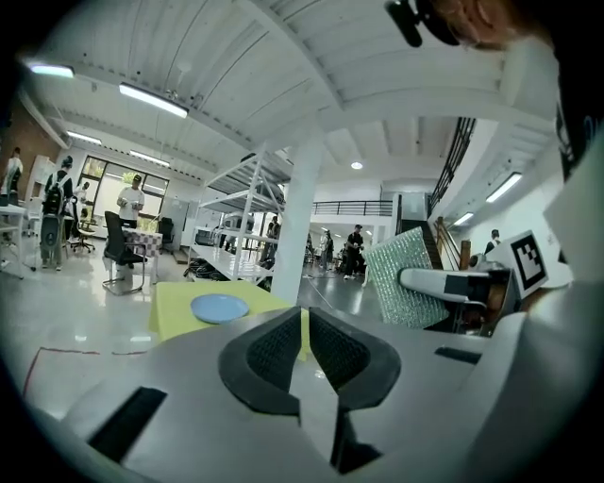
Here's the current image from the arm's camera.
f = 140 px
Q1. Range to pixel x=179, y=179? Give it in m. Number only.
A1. 3.94

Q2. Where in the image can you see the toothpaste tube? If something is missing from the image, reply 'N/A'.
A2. N/A

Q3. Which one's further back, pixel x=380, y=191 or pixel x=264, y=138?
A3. pixel x=380, y=191

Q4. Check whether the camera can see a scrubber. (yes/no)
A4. Yes

